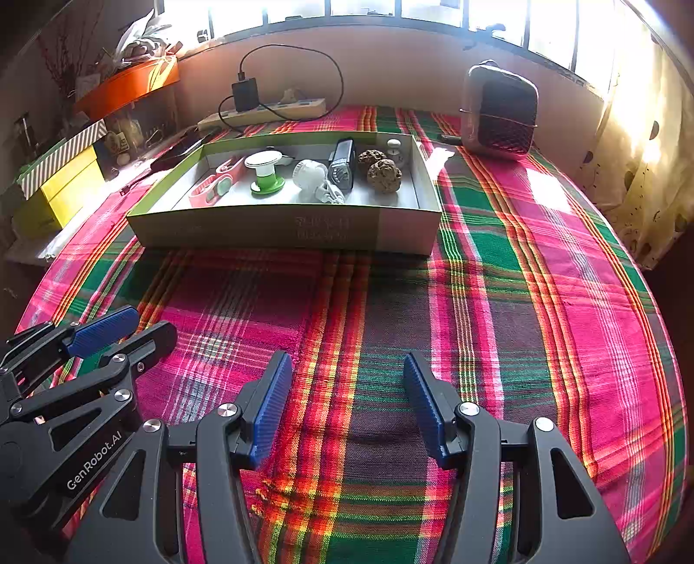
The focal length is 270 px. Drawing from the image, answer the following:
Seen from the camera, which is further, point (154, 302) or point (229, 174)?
point (229, 174)

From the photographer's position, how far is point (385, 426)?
10.7cm

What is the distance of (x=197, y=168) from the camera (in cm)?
24.9

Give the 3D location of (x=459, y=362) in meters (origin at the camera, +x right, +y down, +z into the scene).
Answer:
(0.059, 0.036, 0.125)

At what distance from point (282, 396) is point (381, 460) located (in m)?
0.05

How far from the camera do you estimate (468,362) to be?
0.12 meters

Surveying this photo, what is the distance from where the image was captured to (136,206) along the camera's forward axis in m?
0.17

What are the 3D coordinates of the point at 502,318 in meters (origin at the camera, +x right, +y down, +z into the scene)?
(0.095, 0.016, 0.140)

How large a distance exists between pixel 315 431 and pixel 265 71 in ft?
2.12

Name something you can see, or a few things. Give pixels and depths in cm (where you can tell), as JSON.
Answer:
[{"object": "curtain", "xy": [638, 143]}, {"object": "power strip", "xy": [265, 111], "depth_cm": 38.9}, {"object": "white jar", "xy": [309, 174], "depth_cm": 20.0}, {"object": "yellow box", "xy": [65, 187]}, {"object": "small heater", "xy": [499, 113], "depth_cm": 24.1}, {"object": "shallow green cardboard box", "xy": [286, 228], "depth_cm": 16.0}]

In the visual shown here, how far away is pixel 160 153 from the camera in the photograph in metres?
0.38

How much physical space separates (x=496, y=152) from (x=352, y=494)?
1.298 feet

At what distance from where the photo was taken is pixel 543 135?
413 millimetres

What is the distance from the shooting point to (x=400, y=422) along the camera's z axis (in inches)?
4.23

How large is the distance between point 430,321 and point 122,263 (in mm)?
256

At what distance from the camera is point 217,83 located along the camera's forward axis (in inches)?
16.90

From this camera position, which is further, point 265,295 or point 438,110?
point 438,110
